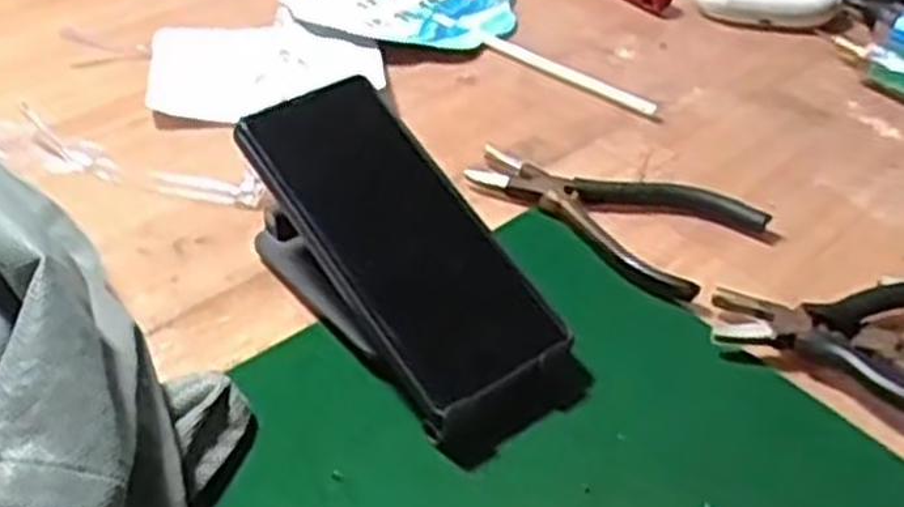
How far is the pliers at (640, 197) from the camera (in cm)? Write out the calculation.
Opposite edges: (474, 168), (751, 236)
Physical span across the line of sight ≈ 14.8 cm
Apparent span = √((751 - 474)² + (236 - 168)²) = 285 px
Focal length ≈ 1010 px
Depth = focal length × physical span / apparent span = 1010 × 14.8 / 285 = 52.4 cm
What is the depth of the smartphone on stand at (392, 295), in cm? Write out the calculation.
Opposite edges: (270, 106), (527, 427)
Physical span across the line of sight ≈ 18.7 cm
Apparent span = √((527 - 270)² + (427 - 106)²) = 411 px
Depth = focal length × physical span / apparent span = 1010 × 18.7 / 411 = 46.0 cm
